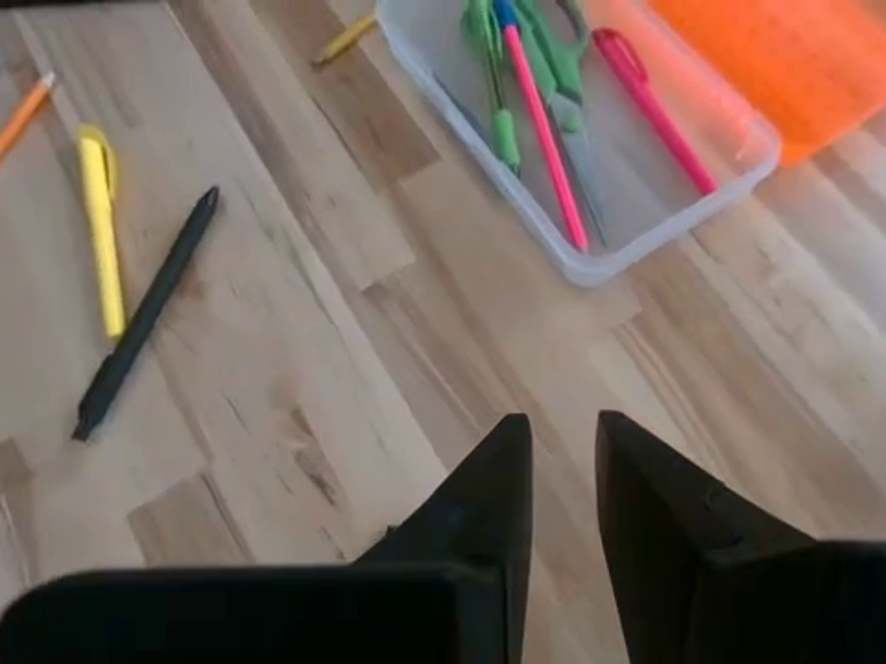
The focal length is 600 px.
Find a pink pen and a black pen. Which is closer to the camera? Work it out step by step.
Pink pen: pixel (615, 48), depth ≈ 35.3 cm
Black pen: pixel (119, 360), depth ≈ 28.6 cm
Comparison: 28.6 < 35.3
Closer: black pen
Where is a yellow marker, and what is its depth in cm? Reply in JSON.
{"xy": [98, 172], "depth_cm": 32.4}
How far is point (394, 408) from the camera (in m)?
0.286
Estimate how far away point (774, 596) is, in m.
0.047
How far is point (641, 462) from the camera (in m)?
0.081
